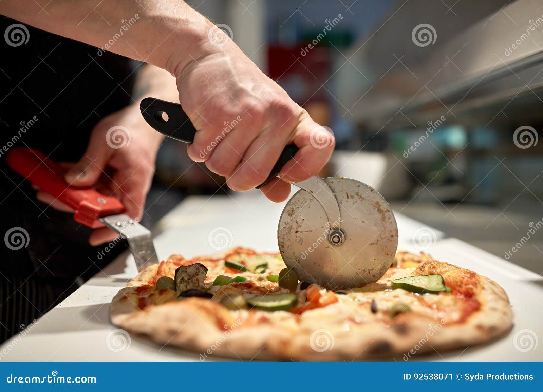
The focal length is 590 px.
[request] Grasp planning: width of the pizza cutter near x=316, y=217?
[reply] About 8.7 cm.
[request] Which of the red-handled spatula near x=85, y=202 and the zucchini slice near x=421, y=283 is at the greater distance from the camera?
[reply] The red-handled spatula is farther.
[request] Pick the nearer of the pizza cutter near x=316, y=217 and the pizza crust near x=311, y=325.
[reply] The pizza crust is closer.
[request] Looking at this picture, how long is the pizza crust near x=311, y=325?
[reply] around 27.7 cm
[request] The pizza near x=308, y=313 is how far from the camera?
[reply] Depth: 42.9 cm.
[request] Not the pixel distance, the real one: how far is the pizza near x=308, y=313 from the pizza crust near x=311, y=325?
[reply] I'd say 1.8 cm.
